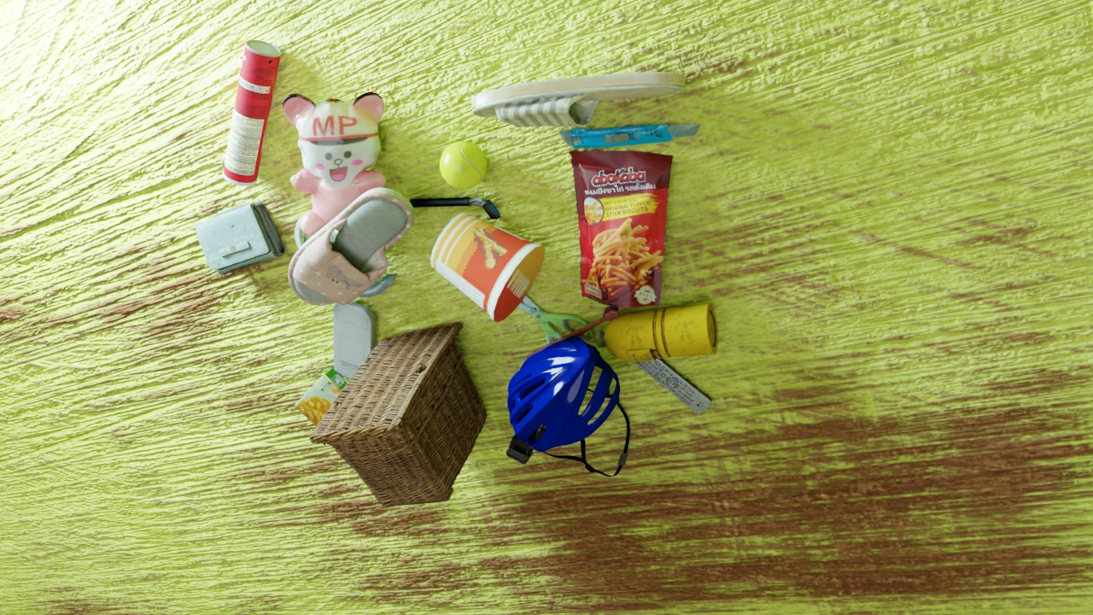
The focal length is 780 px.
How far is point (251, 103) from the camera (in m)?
1.147
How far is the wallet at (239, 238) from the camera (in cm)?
128.6
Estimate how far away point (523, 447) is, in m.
1.213
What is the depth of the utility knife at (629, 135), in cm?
101.1
